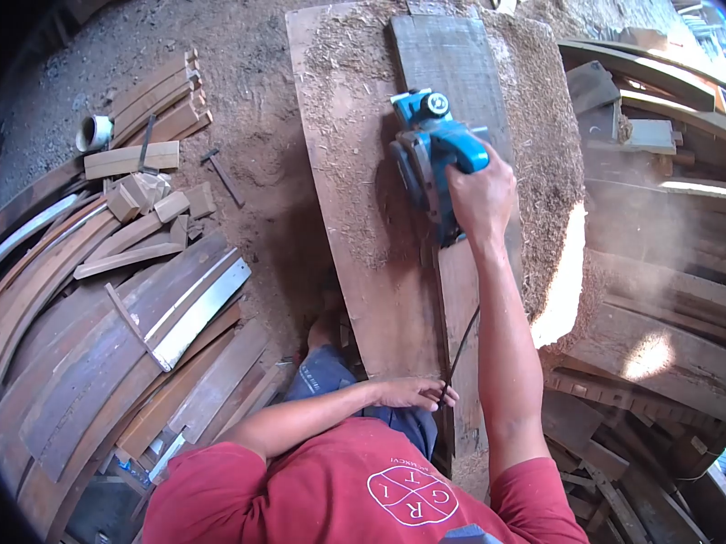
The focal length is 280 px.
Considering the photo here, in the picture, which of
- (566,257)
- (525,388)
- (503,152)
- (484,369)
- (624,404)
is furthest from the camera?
(624,404)

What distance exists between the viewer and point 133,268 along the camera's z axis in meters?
0.760

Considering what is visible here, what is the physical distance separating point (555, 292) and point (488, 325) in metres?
0.421

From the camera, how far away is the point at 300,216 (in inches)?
47.11

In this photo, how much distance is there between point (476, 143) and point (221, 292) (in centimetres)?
102.3

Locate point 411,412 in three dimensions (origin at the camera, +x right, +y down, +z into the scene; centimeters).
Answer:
(11.6, 34.9, 62.6)

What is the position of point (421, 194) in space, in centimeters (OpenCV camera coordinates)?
(8.5, -11.6, 39.9)

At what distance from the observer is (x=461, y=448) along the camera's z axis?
0.686 meters

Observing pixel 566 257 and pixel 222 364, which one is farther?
pixel 222 364

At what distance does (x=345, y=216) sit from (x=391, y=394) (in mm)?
331

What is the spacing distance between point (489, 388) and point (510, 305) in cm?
11.4

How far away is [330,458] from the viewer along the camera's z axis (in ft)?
0.902

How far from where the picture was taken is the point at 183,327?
83.6 centimetres

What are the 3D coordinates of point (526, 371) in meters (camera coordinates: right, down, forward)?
(0.204, 0.124, 0.292)

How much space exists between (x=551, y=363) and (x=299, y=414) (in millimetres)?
1199

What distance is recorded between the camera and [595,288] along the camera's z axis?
78.2cm

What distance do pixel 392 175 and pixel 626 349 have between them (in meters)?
1.096

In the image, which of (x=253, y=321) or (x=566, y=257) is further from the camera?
(x=253, y=321)

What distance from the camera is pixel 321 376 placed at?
1.981ft

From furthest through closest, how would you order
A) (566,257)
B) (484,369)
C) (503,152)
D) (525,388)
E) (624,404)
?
(624,404), (566,257), (503,152), (484,369), (525,388)

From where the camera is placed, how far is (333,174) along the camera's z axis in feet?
1.522

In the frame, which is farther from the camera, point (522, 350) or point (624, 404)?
point (624, 404)

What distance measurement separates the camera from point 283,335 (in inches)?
50.03
